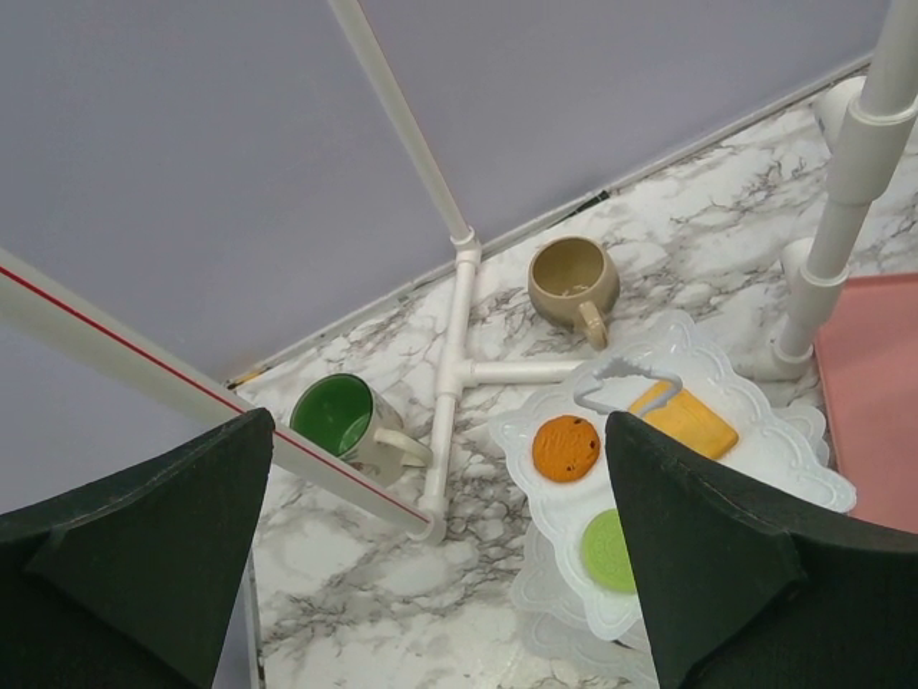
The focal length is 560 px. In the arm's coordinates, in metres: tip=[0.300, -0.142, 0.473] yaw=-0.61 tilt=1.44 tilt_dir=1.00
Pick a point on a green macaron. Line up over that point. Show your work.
Green macaron: pixel (604, 551)
Spot straight below the gripper: (565, 569)
Gap right in the image: about 0.022 m
Gap up in the image: about 0.007 m
Image right, in the arm's axes = (cos(yaw), sin(yaw)) = (cos(-0.61), sin(-0.61)) = (0.820, -0.573)
Image up, in the arm's axes = (-sin(yaw), cos(yaw)) = (0.573, 0.820)
Move = gap right * image right + gap up * image up = 0.022 * (0.820, -0.573) + 0.007 * (0.573, 0.820) = (0.022, -0.007) m
Target = tip + move = (0.300, -0.142) + (0.022, -0.007) = (0.322, -0.149) m
Distance to move = sqrt(0.022^2 + (-0.007)^2) = 0.023 m
Lined up before the move (within 0.02 m)? 0.023 >= 0.02, so no
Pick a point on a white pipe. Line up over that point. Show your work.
White pipe: pixel (36, 305)
Spot straight below the gripper: (565, 569)
Gap right in the image: about -0.161 m
Gap up in the image: about 0.066 m
Image right, in the arm's axes = (cos(yaw), sin(yaw)) = (cos(-0.61), sin(-0.61)) = (0.820, -0.573)
Image up, in the arm's axes = (-sin(yaw), cos(yaw)) = (0.573, 0.820)
Move = gap right * image right + gap up * image up = -0.161 * (0.820, -0.573) + 0.066 * (0.573, 0.820) = (-0.094, 0.146) m
Target = tip + move = (0.300, -0.142) + (-0.094, 0.146) = (0.206, 0.004) m
Distance to move = sqrt((-0.094)^2 + 0.146^2) = 0.174 m
Lined up before the move (within 0.02 m)? 0.174 >= 0.02, so no
